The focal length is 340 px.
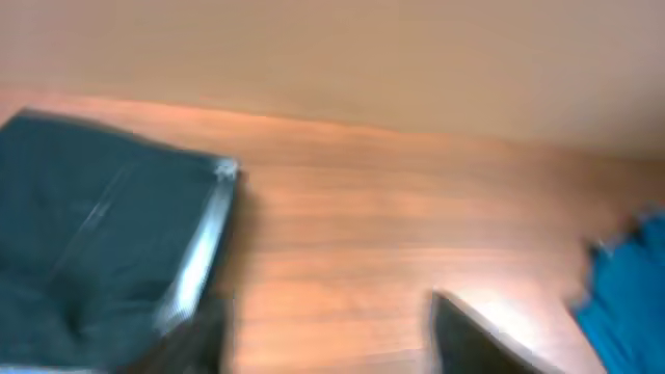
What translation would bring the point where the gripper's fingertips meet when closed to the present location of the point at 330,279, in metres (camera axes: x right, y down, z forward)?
(-0.002, 0.093, 0.368)

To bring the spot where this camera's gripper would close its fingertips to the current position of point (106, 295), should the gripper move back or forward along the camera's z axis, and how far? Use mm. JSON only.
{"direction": "forward", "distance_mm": 195}

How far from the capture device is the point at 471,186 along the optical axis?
2.020ft

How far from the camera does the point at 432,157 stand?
62.5cm

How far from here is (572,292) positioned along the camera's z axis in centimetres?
56.1

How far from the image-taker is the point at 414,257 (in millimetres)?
515

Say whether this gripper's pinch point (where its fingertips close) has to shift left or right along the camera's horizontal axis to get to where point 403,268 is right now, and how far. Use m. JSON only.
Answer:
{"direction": "right", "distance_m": 0.106}

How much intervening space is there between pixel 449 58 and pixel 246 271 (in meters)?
0.413

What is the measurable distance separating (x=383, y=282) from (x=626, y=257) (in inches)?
18.81

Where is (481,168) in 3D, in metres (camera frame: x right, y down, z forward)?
(0.284, -0.037, 0.644)

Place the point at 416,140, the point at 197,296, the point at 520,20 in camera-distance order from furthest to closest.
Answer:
the point at 416,140 → the point at 520,20 → the point at 197,296

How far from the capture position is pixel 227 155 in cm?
51.5

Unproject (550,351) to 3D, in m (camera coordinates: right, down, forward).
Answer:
(0.324, 0.244, 0.498)

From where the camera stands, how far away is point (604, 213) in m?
0.677

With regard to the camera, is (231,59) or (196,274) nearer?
(196,274)

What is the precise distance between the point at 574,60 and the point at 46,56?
74.5cm

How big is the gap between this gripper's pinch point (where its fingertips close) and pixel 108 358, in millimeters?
262

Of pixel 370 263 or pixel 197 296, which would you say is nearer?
pixel 197 296

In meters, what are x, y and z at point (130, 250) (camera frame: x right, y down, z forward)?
(-0.194, 0.060, 0.320)

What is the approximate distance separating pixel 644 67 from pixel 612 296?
378mm

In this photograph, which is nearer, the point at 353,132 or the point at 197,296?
the point at 197,296

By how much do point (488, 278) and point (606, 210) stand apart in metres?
0.363

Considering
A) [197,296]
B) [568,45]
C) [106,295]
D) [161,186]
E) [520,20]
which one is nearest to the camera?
[106,295]

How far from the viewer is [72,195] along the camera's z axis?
32.5cm

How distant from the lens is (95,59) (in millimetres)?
442

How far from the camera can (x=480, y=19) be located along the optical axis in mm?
433

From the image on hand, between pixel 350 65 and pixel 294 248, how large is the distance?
0.897 feet
